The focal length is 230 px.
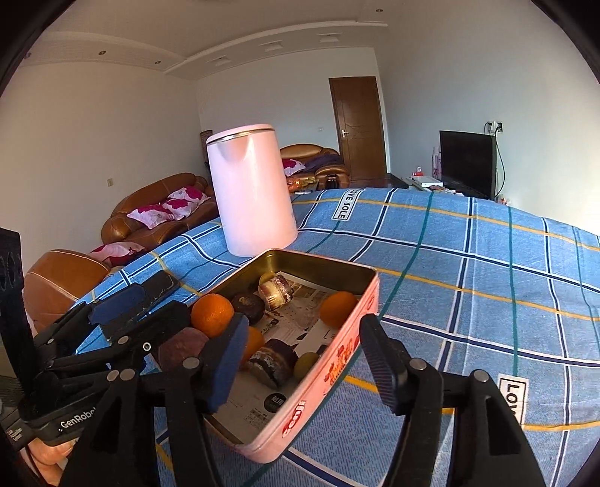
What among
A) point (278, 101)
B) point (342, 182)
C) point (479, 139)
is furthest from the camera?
point (278, 101)

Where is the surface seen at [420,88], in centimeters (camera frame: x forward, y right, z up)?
(188.5, 138.8, 199.4)

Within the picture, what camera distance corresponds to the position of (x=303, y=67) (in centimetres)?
309.9

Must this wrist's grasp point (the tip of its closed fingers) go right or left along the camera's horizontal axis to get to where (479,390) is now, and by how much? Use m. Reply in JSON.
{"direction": "right", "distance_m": 0.056}

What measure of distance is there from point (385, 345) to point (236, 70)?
4845 mm

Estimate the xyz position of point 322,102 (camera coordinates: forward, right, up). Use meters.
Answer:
(3.458, 0.353, 2.793)

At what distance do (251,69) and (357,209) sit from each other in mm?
4470

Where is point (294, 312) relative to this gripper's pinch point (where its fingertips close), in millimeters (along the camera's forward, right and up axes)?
(123, -10, -24)

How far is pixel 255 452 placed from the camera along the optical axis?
3.70 inches

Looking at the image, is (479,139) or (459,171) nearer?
(479,139)

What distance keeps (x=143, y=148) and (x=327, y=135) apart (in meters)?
3.08

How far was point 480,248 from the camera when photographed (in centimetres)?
27.0

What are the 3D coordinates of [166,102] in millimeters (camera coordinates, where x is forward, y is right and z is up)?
(2643, -2241, 2552)

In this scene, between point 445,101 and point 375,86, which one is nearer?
point 445,101

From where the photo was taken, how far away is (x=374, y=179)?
4.13 meters

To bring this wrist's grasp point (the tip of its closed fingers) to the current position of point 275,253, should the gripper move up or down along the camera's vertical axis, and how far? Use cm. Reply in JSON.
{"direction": "up", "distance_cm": 4.2}

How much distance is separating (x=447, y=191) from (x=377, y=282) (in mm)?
1728

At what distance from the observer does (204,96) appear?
336.6 cm

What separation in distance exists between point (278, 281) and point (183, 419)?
208mm

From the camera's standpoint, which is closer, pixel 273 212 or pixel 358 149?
pixel 273 212

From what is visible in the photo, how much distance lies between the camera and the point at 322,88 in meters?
3.31

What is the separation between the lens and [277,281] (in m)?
0.25

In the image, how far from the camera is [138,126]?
2.21 meters

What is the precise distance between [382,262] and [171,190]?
304.6cm

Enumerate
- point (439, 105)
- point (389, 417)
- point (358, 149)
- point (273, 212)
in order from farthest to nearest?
point (358, 149), point (439, 105), point (273, 212), point (389, 417)

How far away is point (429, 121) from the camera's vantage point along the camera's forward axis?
1967mm

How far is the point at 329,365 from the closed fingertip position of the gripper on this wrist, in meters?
0.05
